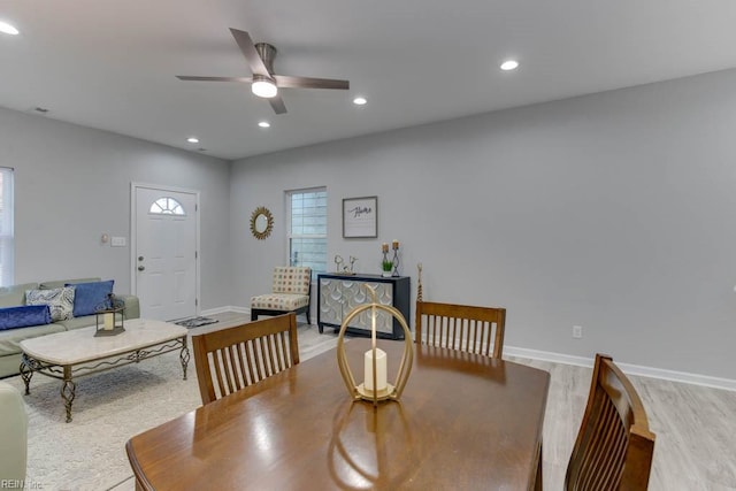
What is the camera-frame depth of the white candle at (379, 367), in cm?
112.5
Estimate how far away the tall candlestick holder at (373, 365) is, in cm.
111.4
